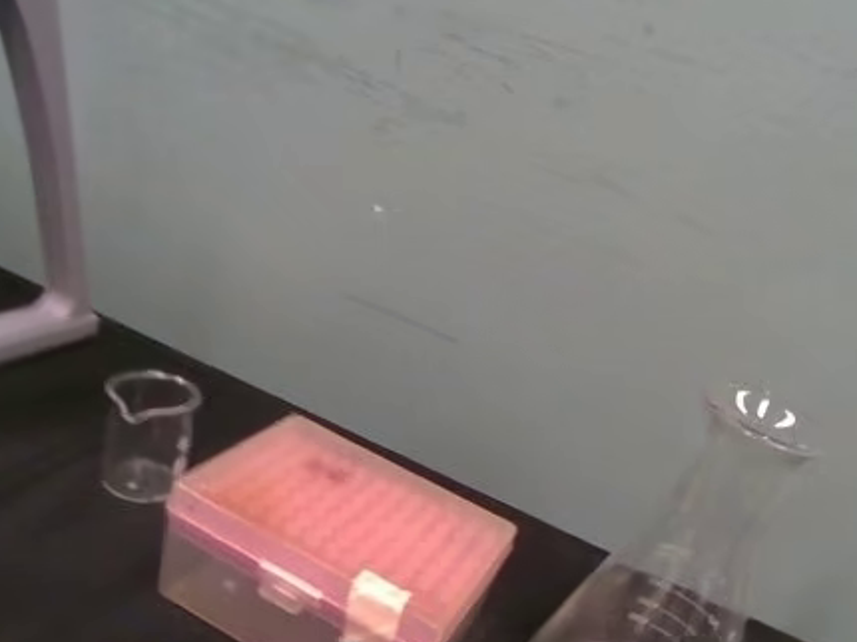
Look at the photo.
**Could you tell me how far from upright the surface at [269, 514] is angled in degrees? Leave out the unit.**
86

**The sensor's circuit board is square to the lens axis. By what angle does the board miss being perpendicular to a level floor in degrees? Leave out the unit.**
22

